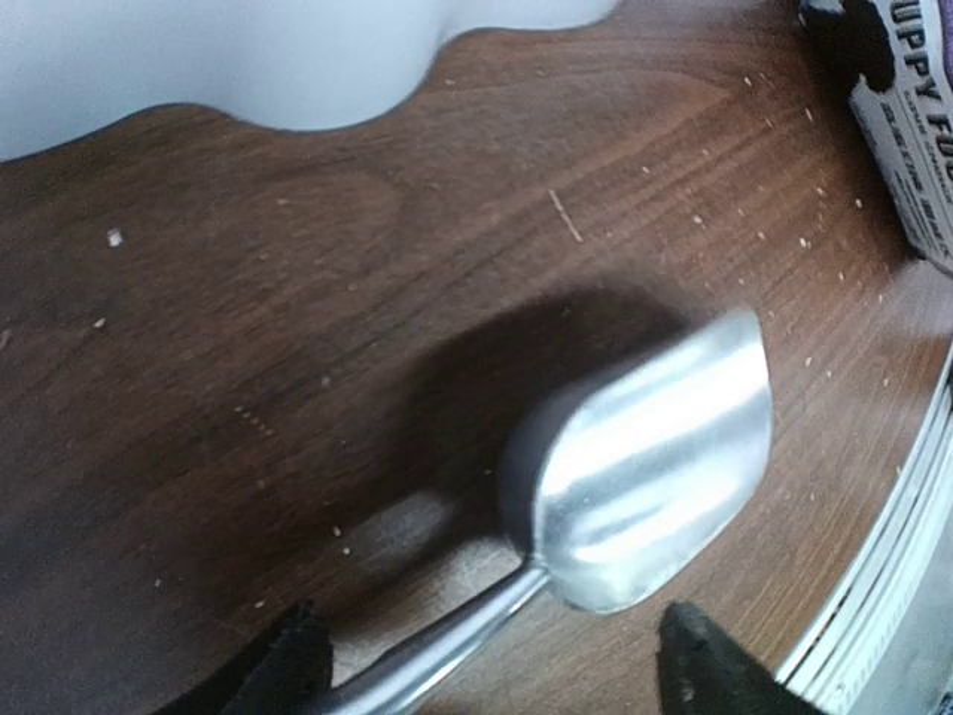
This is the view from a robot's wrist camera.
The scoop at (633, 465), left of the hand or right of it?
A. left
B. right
B. right
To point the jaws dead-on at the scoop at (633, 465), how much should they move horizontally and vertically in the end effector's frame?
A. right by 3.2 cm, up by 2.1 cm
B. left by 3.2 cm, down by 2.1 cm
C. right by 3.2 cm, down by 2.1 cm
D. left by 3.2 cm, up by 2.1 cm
A. right by 3.2 cm, up by 2.1 cm
